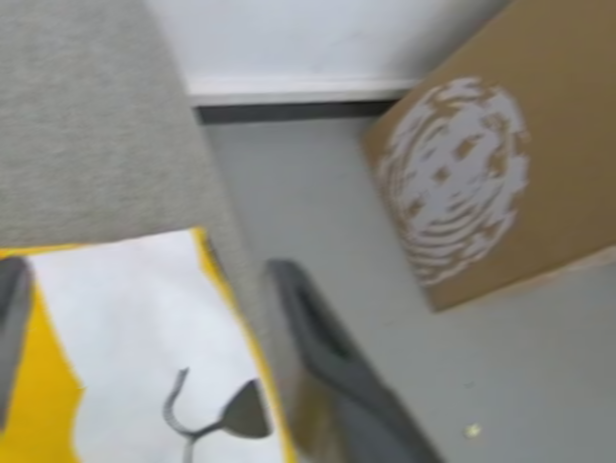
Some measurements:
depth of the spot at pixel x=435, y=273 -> 74.9 cm
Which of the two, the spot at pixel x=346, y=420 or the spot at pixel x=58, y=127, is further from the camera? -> The spot at pixel x=58, y=127
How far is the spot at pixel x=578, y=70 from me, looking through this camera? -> 59.7 cm
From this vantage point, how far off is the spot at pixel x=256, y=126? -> 74.4 cm
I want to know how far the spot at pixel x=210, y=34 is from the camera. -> 57.6 cm
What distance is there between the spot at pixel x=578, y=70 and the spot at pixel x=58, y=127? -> 50.5 cm
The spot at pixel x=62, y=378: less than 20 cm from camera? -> Yes
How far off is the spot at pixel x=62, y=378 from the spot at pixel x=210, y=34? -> 47.1 cm
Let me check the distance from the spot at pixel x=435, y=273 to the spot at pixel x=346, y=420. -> 68.4 cm
